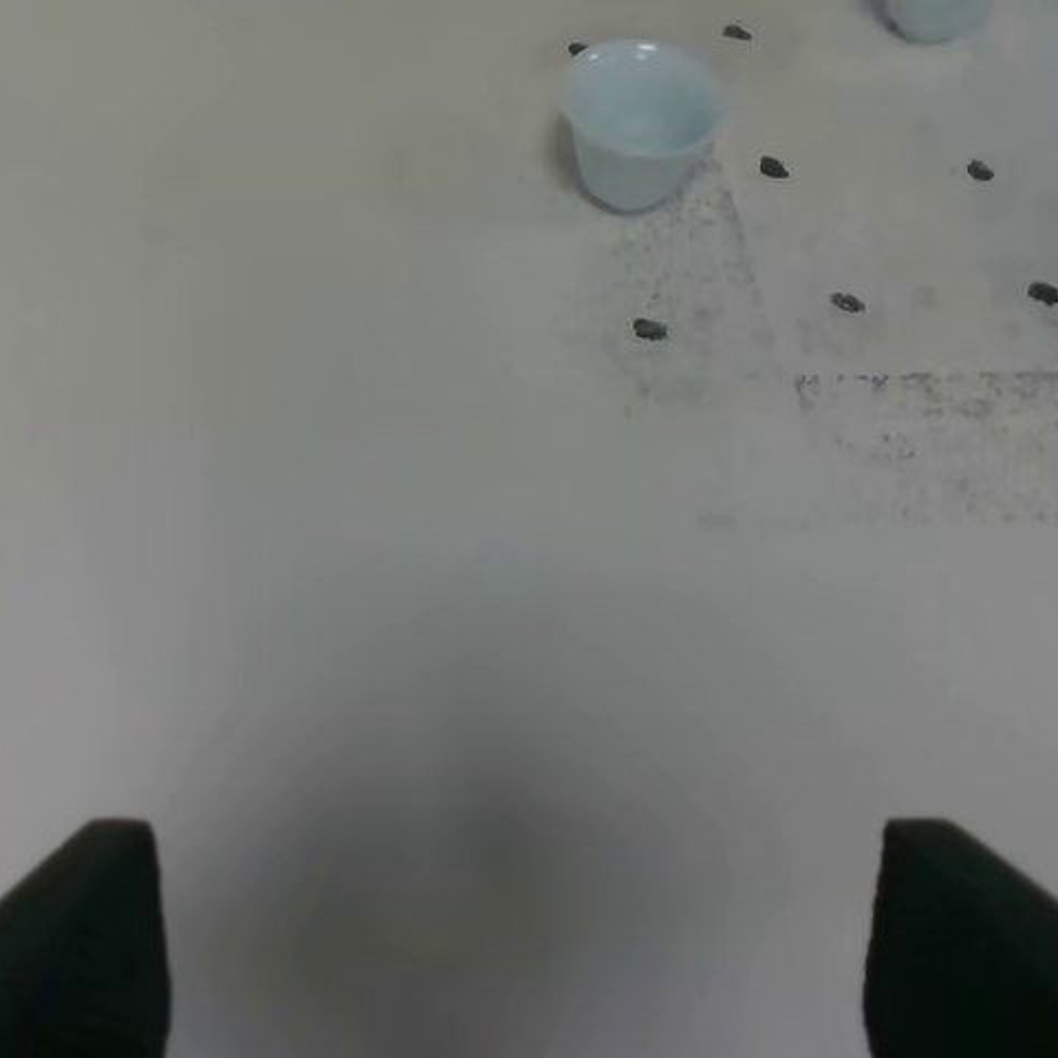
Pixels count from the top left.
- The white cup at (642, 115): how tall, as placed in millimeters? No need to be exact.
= 40
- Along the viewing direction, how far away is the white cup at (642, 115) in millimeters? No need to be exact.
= 475
